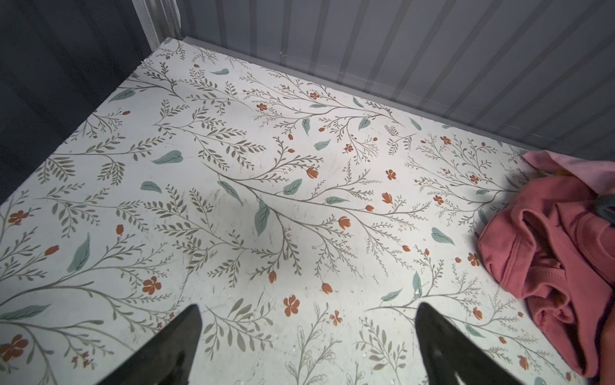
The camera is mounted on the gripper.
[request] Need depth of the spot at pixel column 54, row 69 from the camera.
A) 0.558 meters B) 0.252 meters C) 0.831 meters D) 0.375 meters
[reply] B)
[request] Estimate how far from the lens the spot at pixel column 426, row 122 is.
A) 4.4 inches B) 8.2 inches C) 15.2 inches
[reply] C)
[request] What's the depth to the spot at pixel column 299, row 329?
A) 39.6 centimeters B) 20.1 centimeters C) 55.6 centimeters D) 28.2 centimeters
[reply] B)
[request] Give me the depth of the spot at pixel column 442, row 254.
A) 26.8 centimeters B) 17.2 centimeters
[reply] A)
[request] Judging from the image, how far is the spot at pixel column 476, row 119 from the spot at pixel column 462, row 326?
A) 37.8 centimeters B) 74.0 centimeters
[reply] A)
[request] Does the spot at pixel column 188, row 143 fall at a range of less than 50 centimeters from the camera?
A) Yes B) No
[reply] A)
